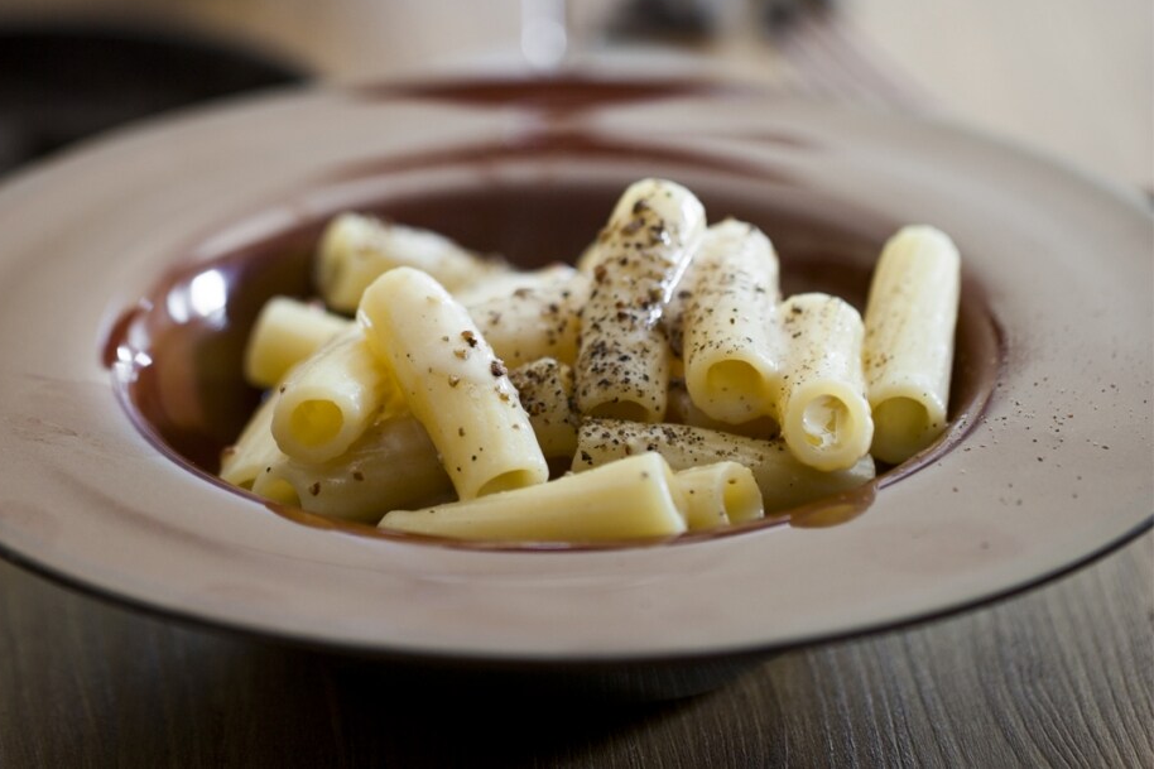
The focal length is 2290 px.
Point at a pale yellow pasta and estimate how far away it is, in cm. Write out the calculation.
Pixel: (562, 508)
Opposite edges: (381, 525), (673, 498)
Apparent size = sqrt((673 - 381)^2 + (525 - 498)^2) = 293 px
Actual size: about 5.2 cm
Distance = focal length * actual size / apparent size = 2290 * 5.2 / 293 = 40.6 cm
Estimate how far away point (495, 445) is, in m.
0.422
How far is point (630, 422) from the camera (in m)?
0.439
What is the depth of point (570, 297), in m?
0.472
